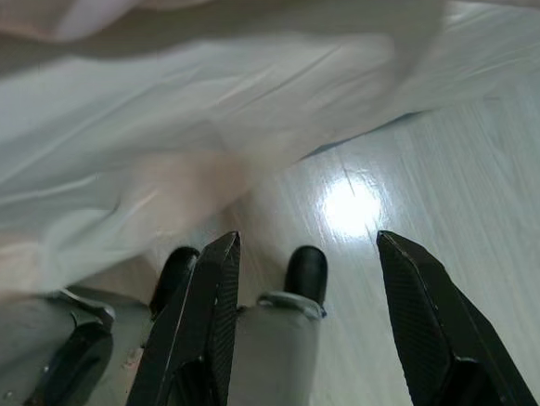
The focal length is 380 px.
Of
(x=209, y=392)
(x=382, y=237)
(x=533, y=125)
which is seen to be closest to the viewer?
(x=209, y=392)

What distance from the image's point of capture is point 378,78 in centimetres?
29.8

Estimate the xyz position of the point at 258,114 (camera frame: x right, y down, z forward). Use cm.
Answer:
(-0.8, -6.4, 27.0)

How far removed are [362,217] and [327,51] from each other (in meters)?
0.452

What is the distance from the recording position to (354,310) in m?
0.640

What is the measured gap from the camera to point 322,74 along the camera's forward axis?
254 millimetres

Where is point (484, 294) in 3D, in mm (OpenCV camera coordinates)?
(361, 154, 627)

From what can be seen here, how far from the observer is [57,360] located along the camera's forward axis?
29.0 centimetres

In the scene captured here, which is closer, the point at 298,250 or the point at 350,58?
the point at 350,58

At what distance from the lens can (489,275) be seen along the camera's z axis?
627 millimetres

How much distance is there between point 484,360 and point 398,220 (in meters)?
0.603

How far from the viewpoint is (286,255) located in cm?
65.5

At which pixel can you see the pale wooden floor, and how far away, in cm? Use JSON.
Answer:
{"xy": [396, 154], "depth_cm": 64.8}

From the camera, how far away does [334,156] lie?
657 mm

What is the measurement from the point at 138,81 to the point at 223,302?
14.9 cm

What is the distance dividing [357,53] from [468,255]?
0.511 meters

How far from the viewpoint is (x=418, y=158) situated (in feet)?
2.114

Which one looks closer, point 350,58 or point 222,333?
point 222,333
